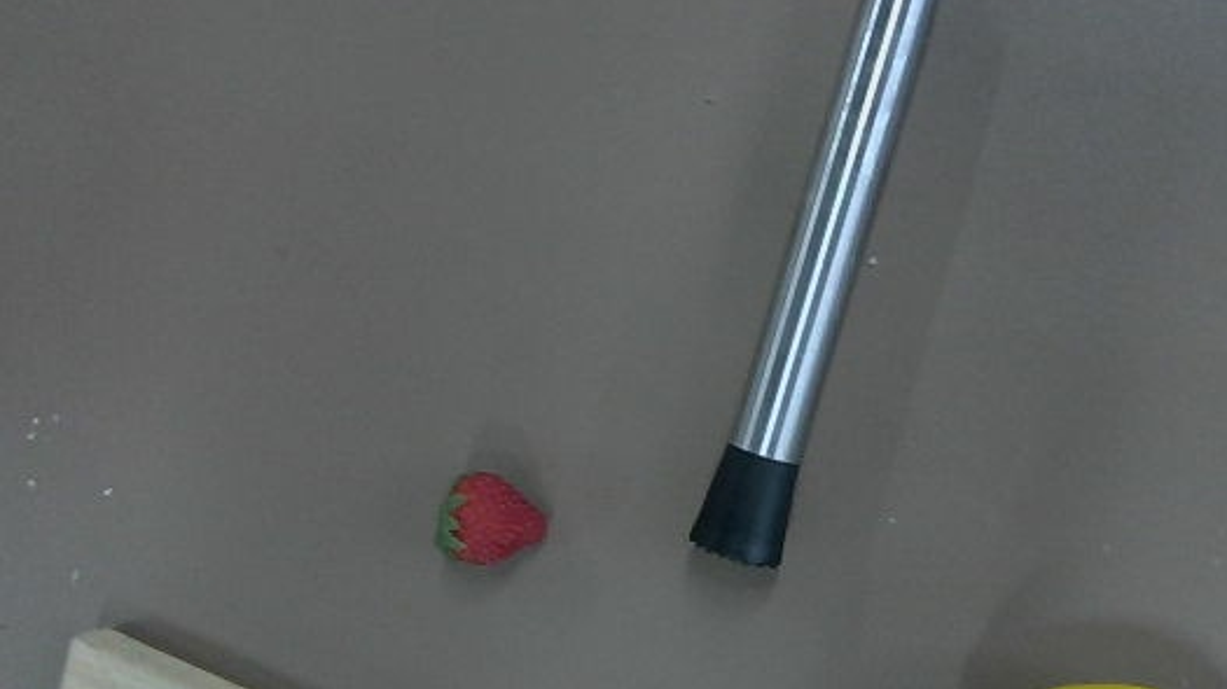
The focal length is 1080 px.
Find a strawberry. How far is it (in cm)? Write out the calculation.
Location: (491, 519)
Edge pixels: (453, 557), (517, 492)
Apparent span = √((517 - 453)² + (557 - 492)²) = 91 px
Physical span ≈ 3.0 cm
Distance = focal length × physical span / apparent span = 1080 × 3.0 / 91 = 35.6 cm
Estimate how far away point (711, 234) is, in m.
0.377
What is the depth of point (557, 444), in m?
0.391
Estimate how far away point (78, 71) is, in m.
0.440
